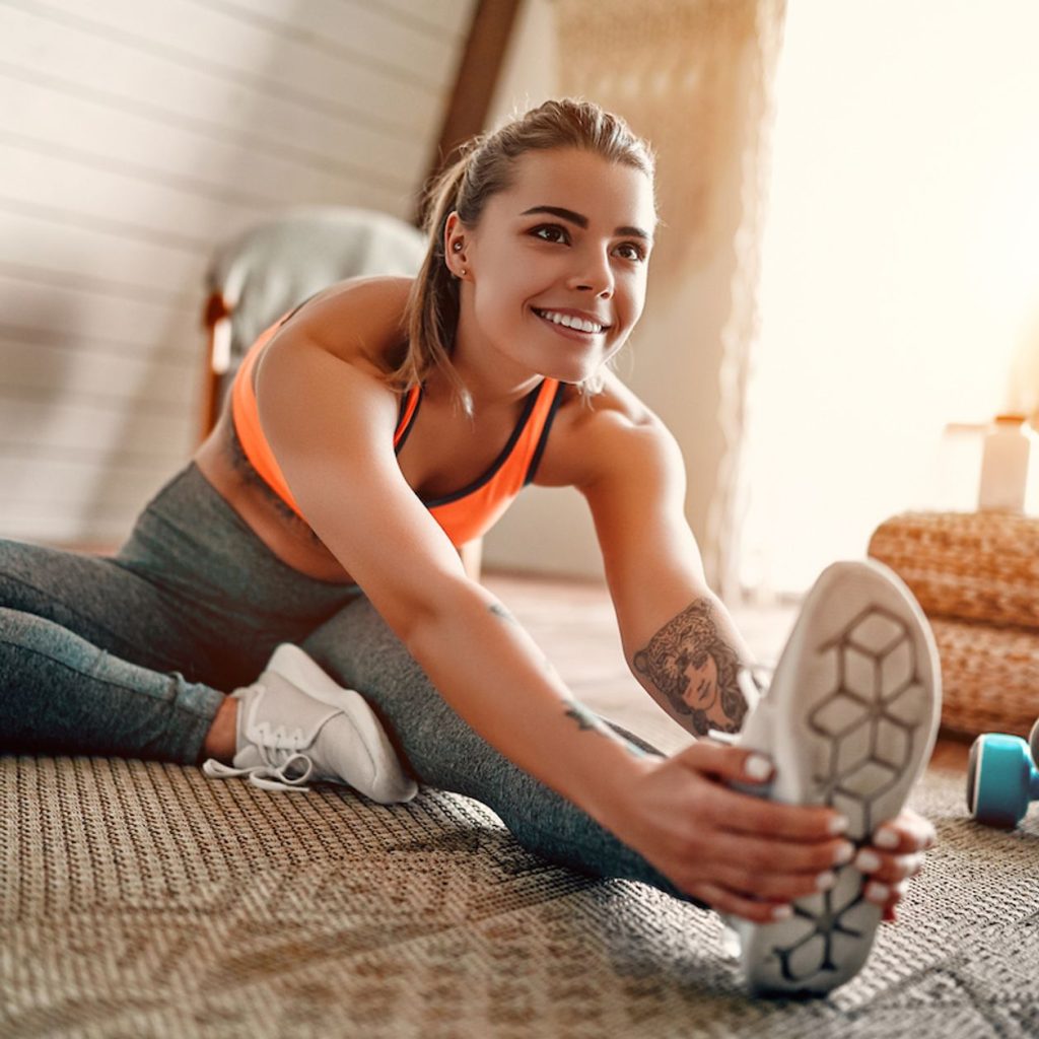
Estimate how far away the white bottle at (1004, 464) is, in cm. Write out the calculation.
Opposite edges: (1009, 414), (1000, 512)
Real span: about 15.8 cm
Apparent span = sqrt((1009 - 1000)^2 + (512 - 414)^2) = 98 px
Focal length: about 1130 px
Depth = focal length * real span / apparent span = 1130 * 15.8 / 98 = 182.2 cm
